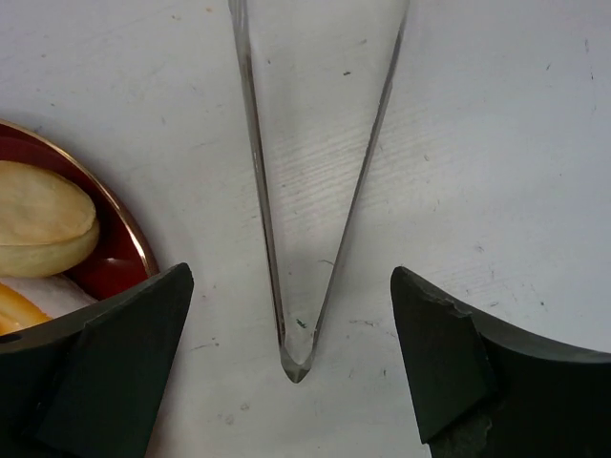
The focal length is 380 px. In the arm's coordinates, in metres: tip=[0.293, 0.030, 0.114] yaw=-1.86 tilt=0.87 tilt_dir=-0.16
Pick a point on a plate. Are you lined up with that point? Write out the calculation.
Plate: at (121, 261)
Spot straight below the gripper: (318, 255)
Gap right in the picture ≈ -0.137 m
Gap up in the picture ≈ -0.006 m
Picture right, in the arm's axes = (cos(yaw), sin(yaw)) = (cos(-1.86), sin(-1.86)) = (-0.285, -0.958)
Picture up, in the arm's axes = (-sin(yaw), cos(yaw)) = (0.958, -0.285)
Move = gap right × picture right + gap up × picture up = -0.137 × (-0.285, -0.958) + (-0.006) × (0.958, -0.285) = (0.033, 0.133) m
Goal = tip + move = (0.293, 0.030) + (0.033, 0.133) = (0.326, 0.163) m
Distance to move = √(0.033² + 0.133²) = 0.137 m
Lined up (within 0.02 m)? 0.137 ≥ 0.02, so no
